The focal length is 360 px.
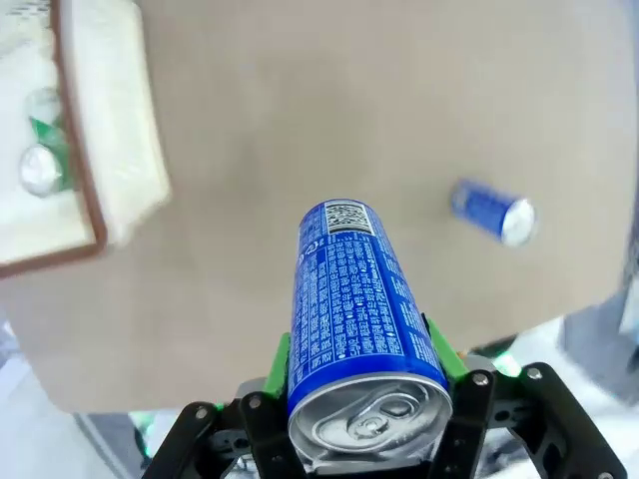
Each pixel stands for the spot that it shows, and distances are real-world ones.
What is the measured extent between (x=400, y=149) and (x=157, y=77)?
31.8cm

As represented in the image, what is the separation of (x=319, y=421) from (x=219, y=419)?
0.030 metres

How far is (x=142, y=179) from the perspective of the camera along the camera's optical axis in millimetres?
346

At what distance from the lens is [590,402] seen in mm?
532

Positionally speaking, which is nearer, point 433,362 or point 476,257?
point 433,362

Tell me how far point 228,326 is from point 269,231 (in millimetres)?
156

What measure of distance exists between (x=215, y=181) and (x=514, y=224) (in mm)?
355

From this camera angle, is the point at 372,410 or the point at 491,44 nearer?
the point at 372,410

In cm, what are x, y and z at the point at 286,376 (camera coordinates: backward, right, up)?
(-11.1, -1.3, -3.8)

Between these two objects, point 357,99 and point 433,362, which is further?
point 357,99

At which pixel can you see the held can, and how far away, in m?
(358, 300), 0.116 m

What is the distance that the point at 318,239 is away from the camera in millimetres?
164

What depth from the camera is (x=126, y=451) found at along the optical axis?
1748 mm

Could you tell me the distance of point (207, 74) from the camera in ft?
1.228

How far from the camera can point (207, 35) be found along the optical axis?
0.356 metres

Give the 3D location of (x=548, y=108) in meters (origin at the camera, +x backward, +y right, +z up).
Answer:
(-0.443, 0.338, 0.225)

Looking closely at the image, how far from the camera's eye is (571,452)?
0.213ft

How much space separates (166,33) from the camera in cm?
34.6
